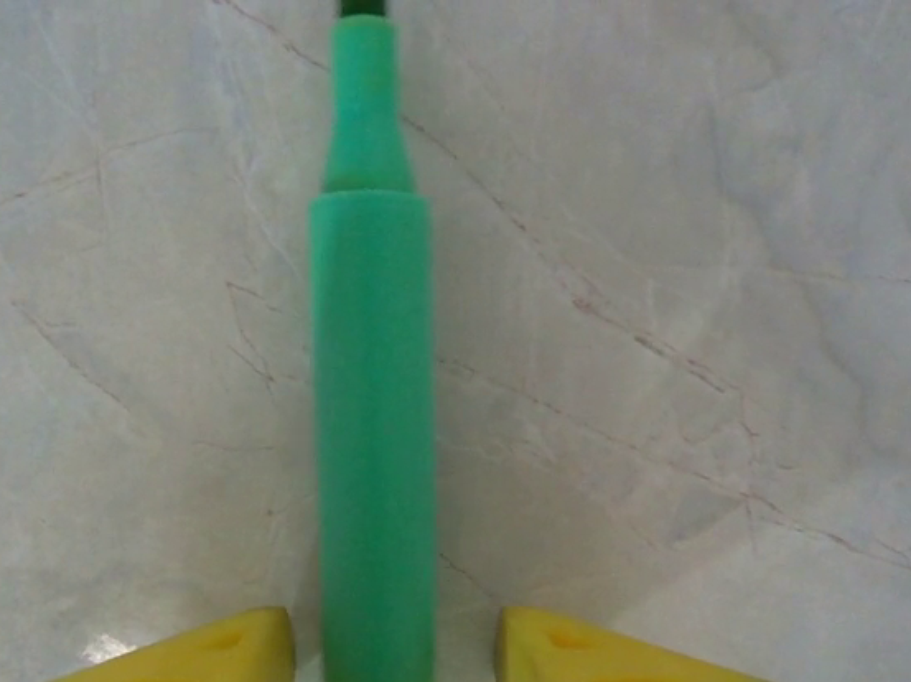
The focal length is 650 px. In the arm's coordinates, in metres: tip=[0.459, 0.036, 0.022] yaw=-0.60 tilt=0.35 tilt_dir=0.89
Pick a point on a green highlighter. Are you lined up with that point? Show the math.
Green highlighter: pixel (374, 412)
Going straight down, the gripper lands at: (393, 642)
Gap right in the picture ≈ -0.002 m
Gap up in the picture ≈ 0.035 m
Picture right, in the arm's axes = (cos(yaw), sin(yaw)) = (cos(-0.60), sin(-0.60)) = (0.825, -0.565)
Picture up, in the arm's axes = (-sin(yaw), cos(yaw)) = (0.565, 0.825)
Move = gap right × picture right + gap up × picture up = -0.002 × (0.825, -0.565) + 0.035 × (0.565, 0.825) = (0.018, 0.030) m
New position = tip + move = (0.459, 0.036) + (0.018, 0.030) = (0.477, 0.066) m
Length of the move = √(0.018² + 0.030²) = 0.035 m
Lined up (within 0.02 m)? 0.035 ≥ 0.02, so no
